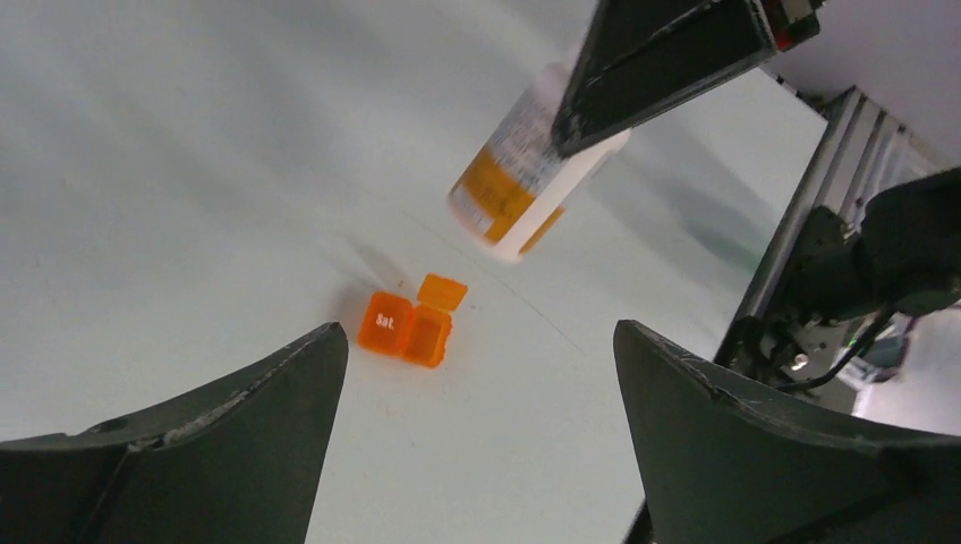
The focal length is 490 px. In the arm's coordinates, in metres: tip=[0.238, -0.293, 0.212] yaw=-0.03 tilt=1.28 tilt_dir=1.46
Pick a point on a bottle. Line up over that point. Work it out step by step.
Bottle: pixel (533, 181)
Going straight down, the gripper lands at: (408, 413)
Error right in the image: about 0.030 m
Error up in the image: about 0.075 m
Image right, in the arm's axes = (cos(yaw), sin(yaw)) = (cos(-0.03), sin(-0.03)) = (1.000, -0.030)
Image up, in the arm's axes = (-sin(yaw), cos(yaw)) = (0.030, 1.000)
Move = error right * image right + error up * image up = 0.030 * (1.000, -0.030) + 0.075 * (0.030, 1.000) = (0.032, 0.074) m
Goal = tip + move = (0.238, -0.293) + (0.032, 0.074) = (0.270, -0.219) m
Length of the move = sqrt(0.032^2 + 0.074^2) = 0.081 m
Already lined up (within 0.02 m)? 0.081 >= 0.02, so no
